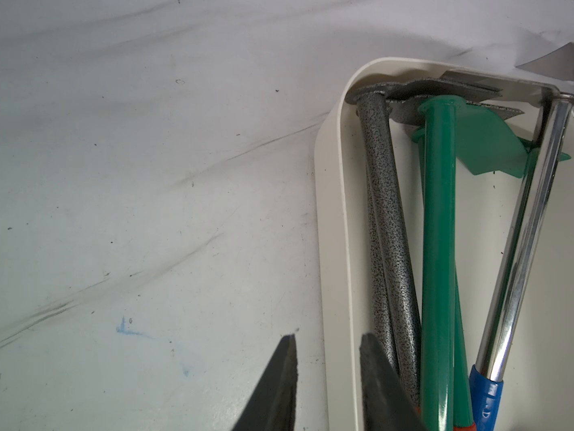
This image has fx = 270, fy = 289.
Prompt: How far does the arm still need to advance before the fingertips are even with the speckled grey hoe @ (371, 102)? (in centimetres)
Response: Around 15 cm.

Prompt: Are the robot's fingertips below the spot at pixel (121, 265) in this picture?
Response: Yes.

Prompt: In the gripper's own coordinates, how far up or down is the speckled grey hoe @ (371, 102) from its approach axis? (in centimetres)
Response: 5 cm up.

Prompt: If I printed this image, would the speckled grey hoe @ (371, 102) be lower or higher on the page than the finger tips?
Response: Higher.

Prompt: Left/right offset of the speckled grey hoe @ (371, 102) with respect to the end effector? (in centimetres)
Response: 4 cm to the right.

